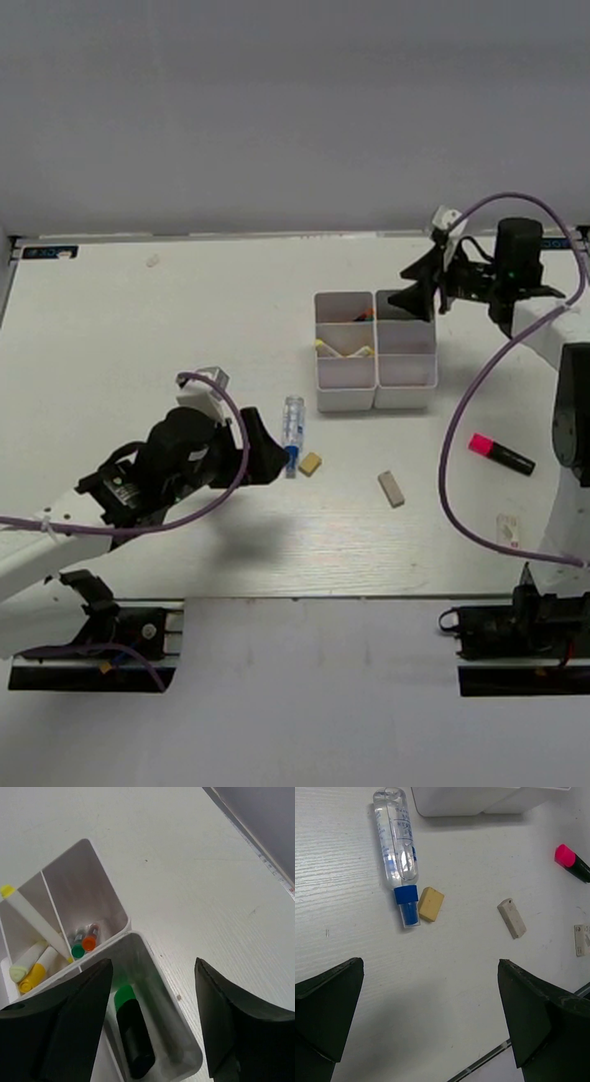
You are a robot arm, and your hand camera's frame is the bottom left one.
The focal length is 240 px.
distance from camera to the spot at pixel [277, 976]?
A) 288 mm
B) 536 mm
A
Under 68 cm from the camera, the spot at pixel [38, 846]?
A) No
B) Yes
B
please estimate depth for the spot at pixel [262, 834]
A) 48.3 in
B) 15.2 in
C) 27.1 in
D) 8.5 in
B
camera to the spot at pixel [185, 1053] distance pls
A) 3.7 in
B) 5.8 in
B
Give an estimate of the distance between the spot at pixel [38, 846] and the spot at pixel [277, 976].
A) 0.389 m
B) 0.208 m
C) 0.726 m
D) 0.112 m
A
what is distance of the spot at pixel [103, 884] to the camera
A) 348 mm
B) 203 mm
B
